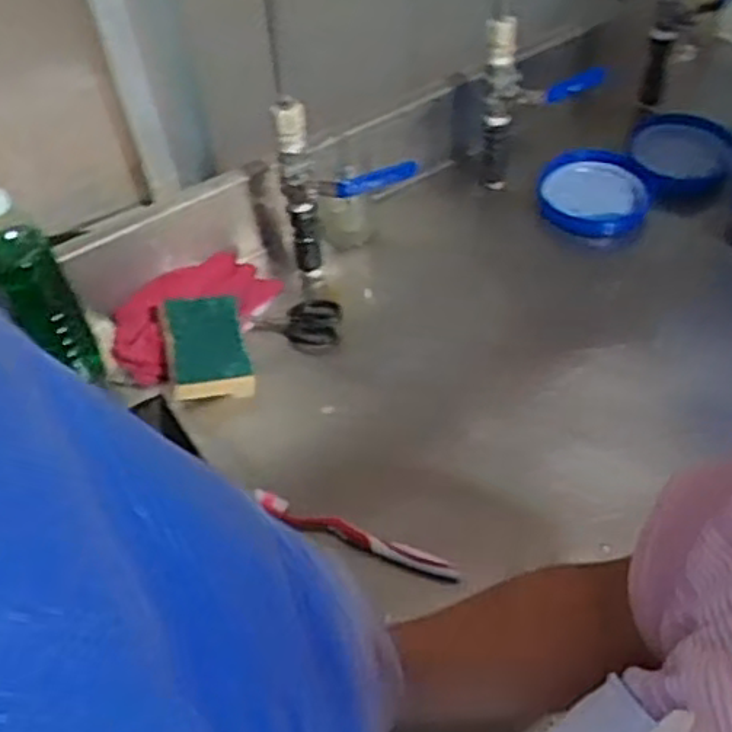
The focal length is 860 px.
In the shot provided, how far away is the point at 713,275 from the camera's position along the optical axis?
89.2cm

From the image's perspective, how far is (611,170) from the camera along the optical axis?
99.9 centimetres

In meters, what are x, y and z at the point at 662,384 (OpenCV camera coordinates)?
(0.283, 0.018, 0.813)

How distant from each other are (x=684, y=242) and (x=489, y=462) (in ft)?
1.21

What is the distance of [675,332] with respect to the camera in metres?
0.85

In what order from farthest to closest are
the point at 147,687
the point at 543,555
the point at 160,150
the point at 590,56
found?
the point at 590,56
the point at 160,150
the point at 543,555
the point at 147,687

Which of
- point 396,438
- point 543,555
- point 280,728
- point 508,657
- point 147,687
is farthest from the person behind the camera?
point 396,438

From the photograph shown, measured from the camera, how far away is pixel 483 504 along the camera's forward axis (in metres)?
0.73

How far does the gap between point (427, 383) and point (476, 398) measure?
0.166 feet

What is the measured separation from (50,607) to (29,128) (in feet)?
2.34

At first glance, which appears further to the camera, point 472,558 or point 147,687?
point 472,558

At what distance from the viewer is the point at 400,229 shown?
3.188 feet

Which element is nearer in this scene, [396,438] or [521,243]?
[396,438]

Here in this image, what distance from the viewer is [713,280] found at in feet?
2.92

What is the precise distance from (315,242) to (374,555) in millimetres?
349

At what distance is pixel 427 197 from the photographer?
1.02 m

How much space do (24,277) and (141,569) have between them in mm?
547

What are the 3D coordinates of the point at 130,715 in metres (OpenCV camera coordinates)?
(-0.074, 0.110, 0.271)

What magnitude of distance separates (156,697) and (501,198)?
82.8 cm

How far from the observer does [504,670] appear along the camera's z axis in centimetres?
50.5

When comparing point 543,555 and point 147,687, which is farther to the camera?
point 543,555

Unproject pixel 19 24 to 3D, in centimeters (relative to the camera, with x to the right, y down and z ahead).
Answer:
(-31.4, -31.0, 78.2)

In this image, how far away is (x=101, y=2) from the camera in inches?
31.29
